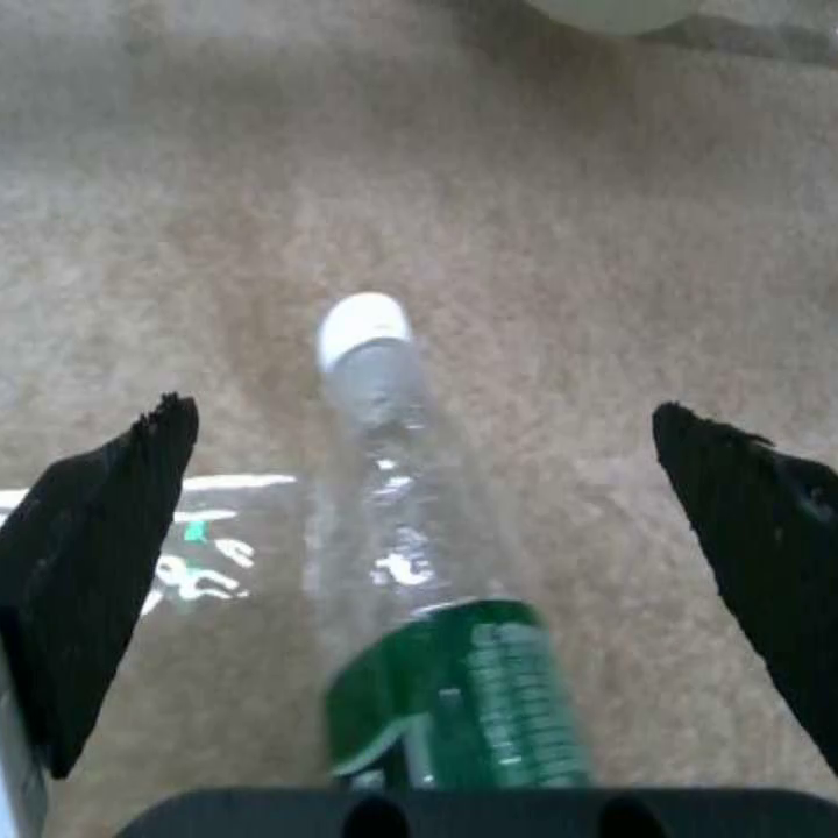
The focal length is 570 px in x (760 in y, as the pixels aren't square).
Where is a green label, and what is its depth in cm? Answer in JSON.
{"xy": [453, 702], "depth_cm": 11.6}
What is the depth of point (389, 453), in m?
0.15
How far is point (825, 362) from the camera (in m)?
0.29
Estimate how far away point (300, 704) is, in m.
0.17
